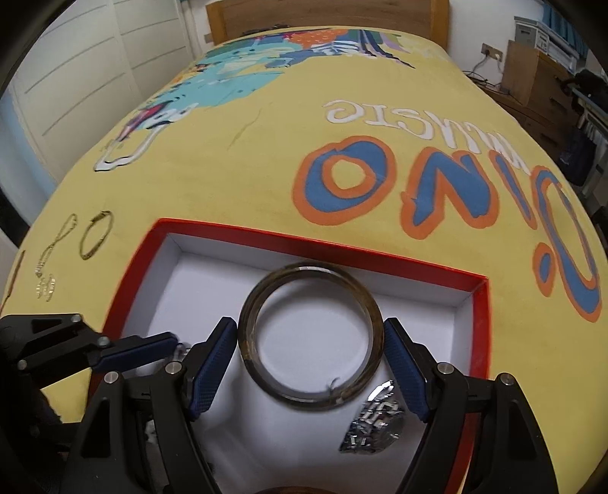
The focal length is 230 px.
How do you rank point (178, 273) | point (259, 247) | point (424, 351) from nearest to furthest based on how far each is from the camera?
point (424, 351) → point (259, 247) → point (178, 273)

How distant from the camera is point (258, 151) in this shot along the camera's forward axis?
8.42 inches

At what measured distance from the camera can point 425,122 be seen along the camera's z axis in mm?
236

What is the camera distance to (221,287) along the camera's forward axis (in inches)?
5.55

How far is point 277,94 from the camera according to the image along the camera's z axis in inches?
12.64

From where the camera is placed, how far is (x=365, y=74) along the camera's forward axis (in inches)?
15.23

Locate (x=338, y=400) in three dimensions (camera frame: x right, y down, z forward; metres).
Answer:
(0.014, 0.069, 0.100)

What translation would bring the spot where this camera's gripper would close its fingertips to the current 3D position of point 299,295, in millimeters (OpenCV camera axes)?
(-7, -16, 4)

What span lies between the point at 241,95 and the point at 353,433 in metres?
0.485

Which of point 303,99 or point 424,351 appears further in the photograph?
point 303,99

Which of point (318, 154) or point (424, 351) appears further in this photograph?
point (318, 154)

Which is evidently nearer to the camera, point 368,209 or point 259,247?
point 259,247

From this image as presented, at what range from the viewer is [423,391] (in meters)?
0.064

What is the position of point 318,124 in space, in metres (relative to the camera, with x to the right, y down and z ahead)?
(0.011, -0.155, 0.237)

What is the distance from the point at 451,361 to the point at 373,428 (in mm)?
58

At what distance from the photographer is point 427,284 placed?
0.355ft

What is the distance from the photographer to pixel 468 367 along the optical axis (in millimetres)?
88

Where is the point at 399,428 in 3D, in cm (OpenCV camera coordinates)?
(4.5, 8.4, 8.8)

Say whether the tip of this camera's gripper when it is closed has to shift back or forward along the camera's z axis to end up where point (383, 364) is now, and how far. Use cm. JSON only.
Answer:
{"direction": "back", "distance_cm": 2.0}

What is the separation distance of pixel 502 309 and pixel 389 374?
0.284 feet

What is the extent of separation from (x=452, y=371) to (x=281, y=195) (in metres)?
0.159

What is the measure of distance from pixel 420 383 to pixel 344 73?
0.562 meters

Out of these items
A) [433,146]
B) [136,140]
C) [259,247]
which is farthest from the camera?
[136,140]

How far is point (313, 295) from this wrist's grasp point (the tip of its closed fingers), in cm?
1.7

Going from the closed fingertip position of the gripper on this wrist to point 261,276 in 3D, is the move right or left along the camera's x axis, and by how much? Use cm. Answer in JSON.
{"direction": "left", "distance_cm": 3.0}

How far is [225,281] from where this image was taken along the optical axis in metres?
0.143

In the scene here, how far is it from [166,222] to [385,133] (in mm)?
222
